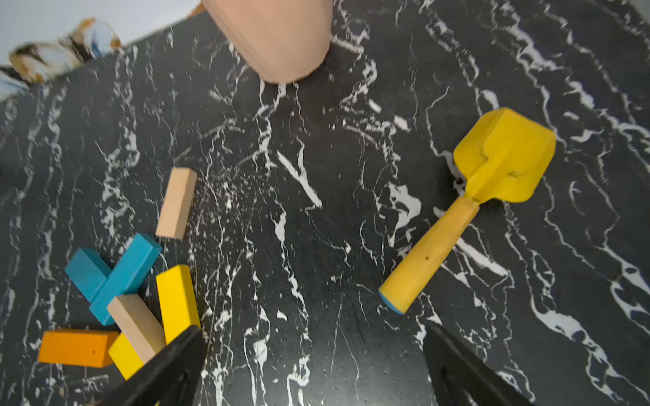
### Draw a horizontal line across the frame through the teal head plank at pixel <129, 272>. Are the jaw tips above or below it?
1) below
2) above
1) below

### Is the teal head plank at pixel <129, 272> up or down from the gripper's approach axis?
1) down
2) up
1) down

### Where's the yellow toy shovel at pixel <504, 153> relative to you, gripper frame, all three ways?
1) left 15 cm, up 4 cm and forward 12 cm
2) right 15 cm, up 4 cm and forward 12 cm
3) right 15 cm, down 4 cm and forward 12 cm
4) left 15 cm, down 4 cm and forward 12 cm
2) right 15 cm, up 4 cm and forward 12 cm

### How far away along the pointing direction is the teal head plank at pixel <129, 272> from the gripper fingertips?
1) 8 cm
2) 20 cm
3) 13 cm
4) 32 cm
3) 13 cm

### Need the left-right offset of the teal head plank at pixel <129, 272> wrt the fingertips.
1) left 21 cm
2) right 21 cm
1) left 21 cm

